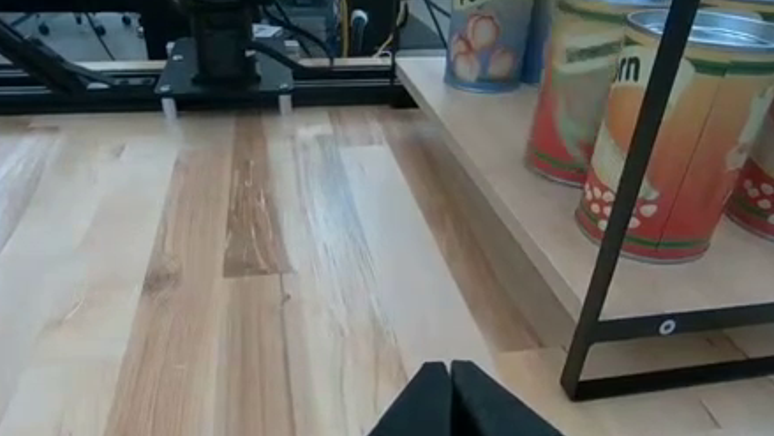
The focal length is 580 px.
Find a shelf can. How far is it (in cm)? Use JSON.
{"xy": [491, 22], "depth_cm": 44.4}
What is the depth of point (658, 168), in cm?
25.0
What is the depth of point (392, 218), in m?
0.391
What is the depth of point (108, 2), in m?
0.859
